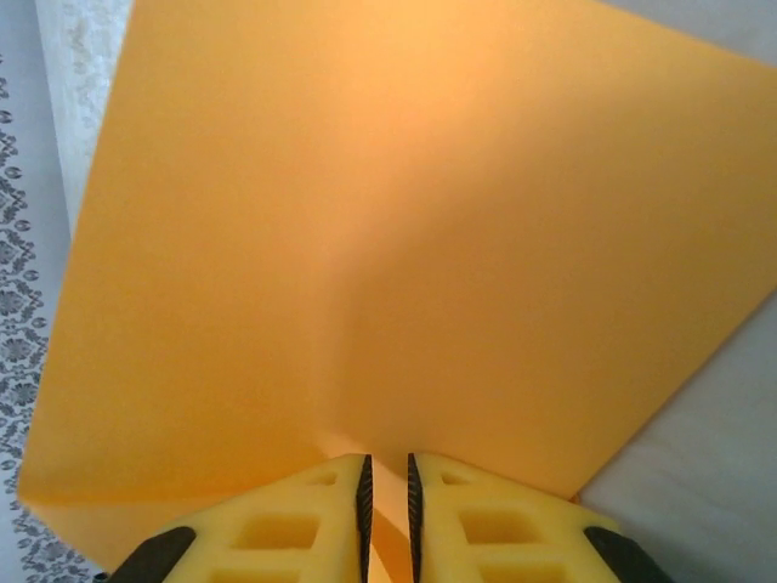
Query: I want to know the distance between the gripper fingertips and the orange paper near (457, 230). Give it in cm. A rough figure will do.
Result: 5
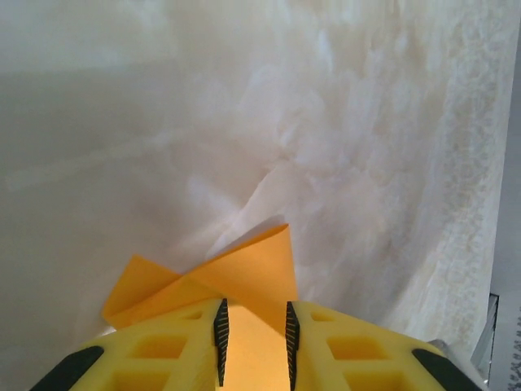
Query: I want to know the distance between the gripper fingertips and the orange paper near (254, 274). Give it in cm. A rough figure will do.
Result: 3
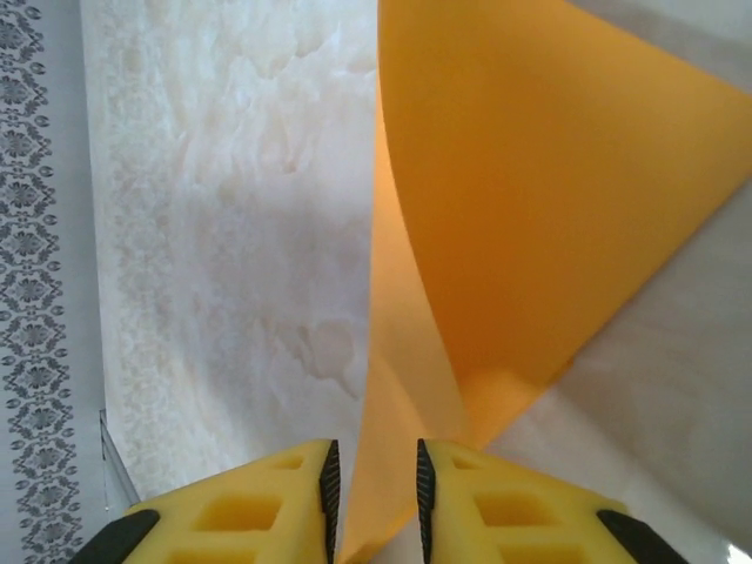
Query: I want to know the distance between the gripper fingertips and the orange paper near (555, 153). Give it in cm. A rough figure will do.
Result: 7
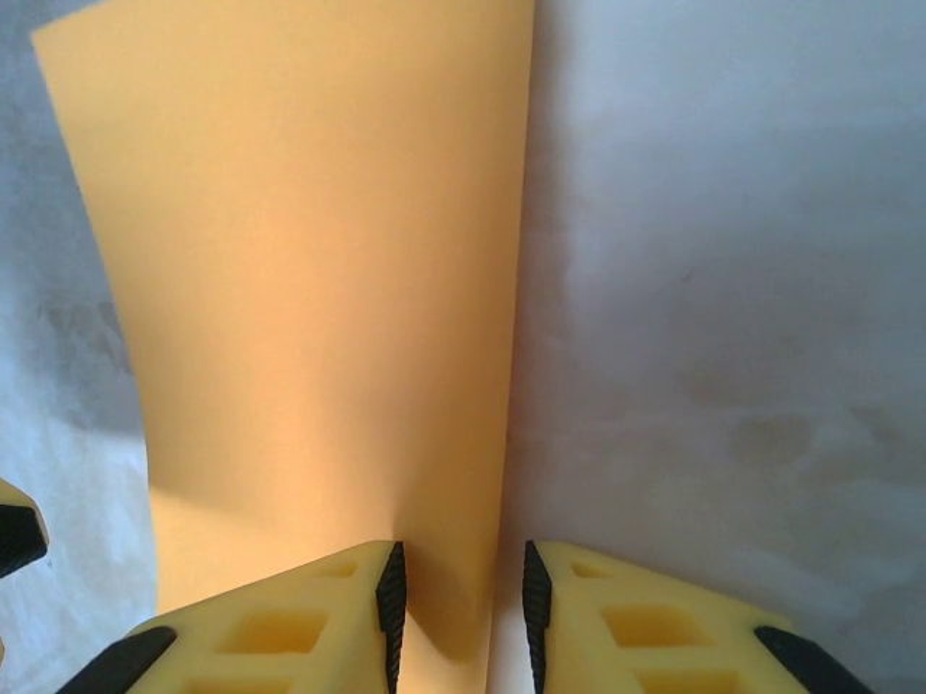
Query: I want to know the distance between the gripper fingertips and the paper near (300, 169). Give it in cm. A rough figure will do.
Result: 7
